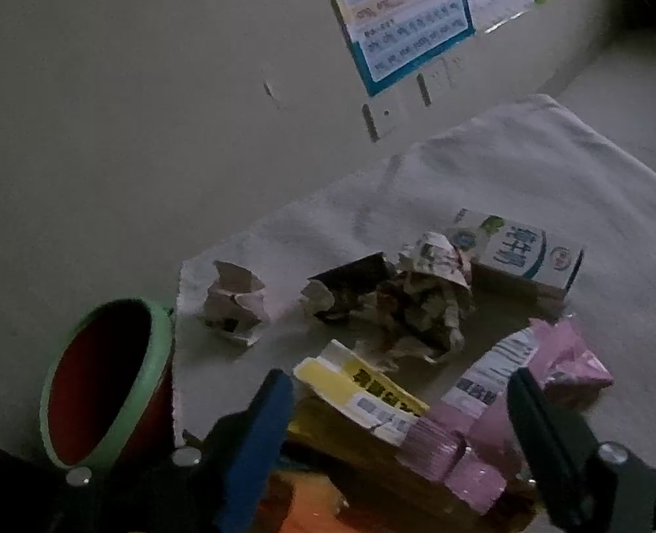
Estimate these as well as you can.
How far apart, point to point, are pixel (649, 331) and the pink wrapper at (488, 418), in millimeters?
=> 166 mm
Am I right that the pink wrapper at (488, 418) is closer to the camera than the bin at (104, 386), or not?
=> yes
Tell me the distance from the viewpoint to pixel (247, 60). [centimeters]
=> 59.2 cm
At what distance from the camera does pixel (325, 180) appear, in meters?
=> 0.784 m
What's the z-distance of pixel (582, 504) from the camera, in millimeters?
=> 56 mm
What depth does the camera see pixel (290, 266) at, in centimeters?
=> 42.1 cm
